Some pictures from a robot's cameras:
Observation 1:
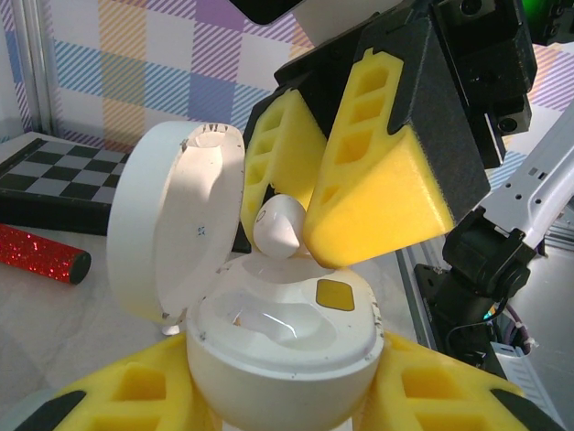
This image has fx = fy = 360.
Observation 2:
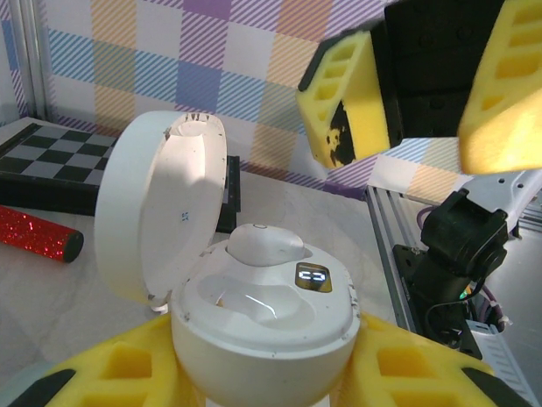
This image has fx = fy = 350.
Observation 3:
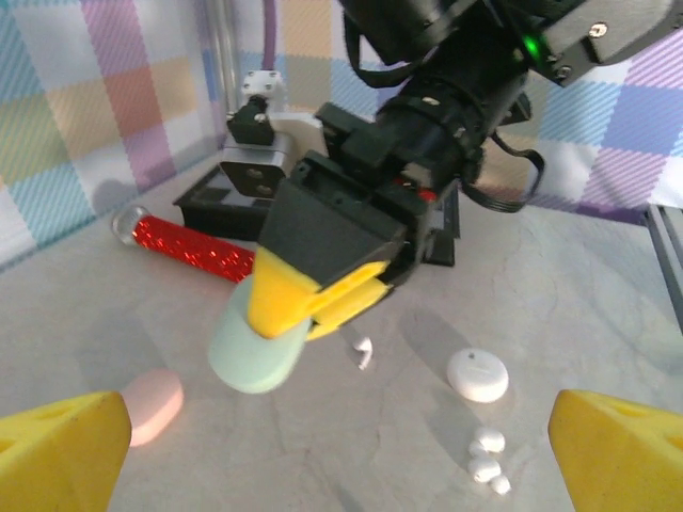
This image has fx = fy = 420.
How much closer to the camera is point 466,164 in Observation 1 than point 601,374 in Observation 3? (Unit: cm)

25.6

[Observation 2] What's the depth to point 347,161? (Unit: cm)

13.8

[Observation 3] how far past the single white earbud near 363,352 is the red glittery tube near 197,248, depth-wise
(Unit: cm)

8.1

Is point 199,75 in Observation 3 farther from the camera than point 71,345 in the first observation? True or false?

True.

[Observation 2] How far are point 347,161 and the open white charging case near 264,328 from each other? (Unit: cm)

9.4

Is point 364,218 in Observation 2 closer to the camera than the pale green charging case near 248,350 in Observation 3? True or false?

False.

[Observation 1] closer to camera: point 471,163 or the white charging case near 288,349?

white charging case near 288,349

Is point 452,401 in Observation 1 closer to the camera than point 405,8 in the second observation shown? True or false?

True.

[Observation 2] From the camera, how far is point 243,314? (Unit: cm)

6.1

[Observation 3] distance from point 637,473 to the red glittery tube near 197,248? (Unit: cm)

44.9

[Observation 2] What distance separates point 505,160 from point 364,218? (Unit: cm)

54.6

